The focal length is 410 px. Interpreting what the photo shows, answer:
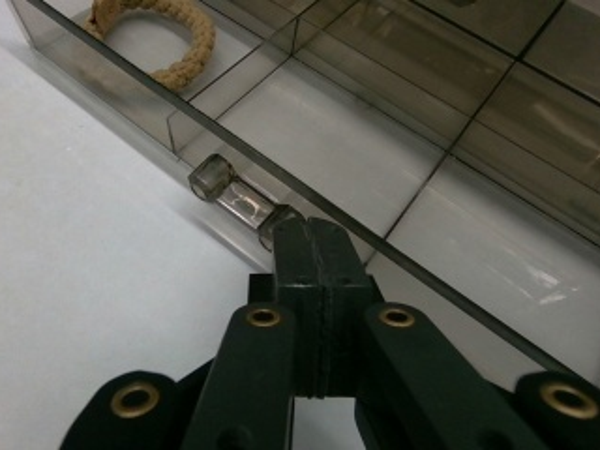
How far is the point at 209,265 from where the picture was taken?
118 millimetres

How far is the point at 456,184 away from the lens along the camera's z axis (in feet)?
0.49

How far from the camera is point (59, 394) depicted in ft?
0.31

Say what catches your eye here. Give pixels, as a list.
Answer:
- tan braided cord ring [156,36]
- small clear cylindrical drawer handle [237,199]
- shallow clear drawer [398,141]

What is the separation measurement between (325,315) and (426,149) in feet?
0.33

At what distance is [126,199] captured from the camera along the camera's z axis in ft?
0.41

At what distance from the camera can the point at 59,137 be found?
13.1 centimetres

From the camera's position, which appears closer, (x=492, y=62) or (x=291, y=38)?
(x=492, y=62)

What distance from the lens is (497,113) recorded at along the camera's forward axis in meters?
0.14

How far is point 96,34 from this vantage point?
149mm

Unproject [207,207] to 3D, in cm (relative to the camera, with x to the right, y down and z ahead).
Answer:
(-3.0, -0.6, 12.8)

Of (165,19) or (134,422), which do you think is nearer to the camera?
(134,422)

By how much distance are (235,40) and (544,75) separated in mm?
113

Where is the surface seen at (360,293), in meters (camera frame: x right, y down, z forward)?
(0.011, 0.012, 0.074)

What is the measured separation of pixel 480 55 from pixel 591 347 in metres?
0.10

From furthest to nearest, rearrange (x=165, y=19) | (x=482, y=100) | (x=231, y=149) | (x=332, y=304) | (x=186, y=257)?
1. (x=165, y=19)
2. (x=482, y=100)
3. (x=186, y=257)
4. (x=231, y=149)
5. (x=332, y=304)

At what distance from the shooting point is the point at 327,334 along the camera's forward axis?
7.4 centimetres

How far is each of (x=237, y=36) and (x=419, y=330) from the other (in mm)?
148
